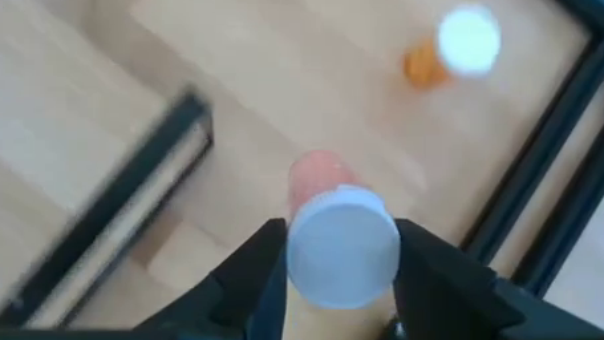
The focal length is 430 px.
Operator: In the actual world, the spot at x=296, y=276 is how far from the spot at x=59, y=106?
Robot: It's about 22.7 cm.
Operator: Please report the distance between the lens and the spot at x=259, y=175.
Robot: Maybe 32.9 cm.
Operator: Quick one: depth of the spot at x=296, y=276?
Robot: The camera is 9.8 cm from the spot at x=296, y=276.
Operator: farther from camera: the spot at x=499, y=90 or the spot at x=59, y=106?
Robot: I think the spot at x=499, y=90.
